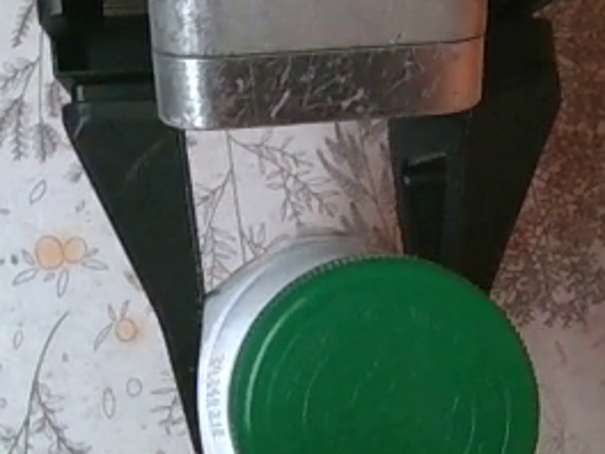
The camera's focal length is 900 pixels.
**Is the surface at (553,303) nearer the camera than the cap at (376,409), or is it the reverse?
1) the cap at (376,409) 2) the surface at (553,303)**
1) the cap at (376,409)

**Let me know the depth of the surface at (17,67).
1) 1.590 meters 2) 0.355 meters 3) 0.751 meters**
2) 0.355 meters

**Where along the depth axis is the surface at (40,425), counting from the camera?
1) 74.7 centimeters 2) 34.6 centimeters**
2) 34.6 centimeters

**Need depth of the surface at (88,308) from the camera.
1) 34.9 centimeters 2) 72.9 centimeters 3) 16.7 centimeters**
1) 34.9 centimeters

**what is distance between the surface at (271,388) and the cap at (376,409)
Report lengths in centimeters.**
1.3 centimeters

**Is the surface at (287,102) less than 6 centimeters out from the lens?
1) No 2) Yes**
1) No

